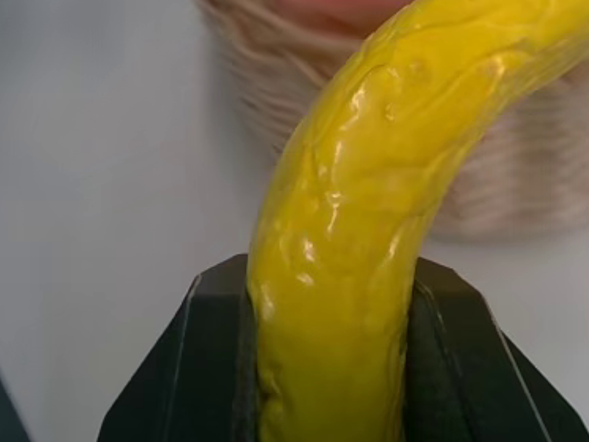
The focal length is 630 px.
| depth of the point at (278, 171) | 83 millimeters |
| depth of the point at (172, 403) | 62 millimeters |
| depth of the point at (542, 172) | 206 millimeters |
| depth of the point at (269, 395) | 72 millimeters |
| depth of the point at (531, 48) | 78 millimeters |
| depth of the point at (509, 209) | 217 millimeters |
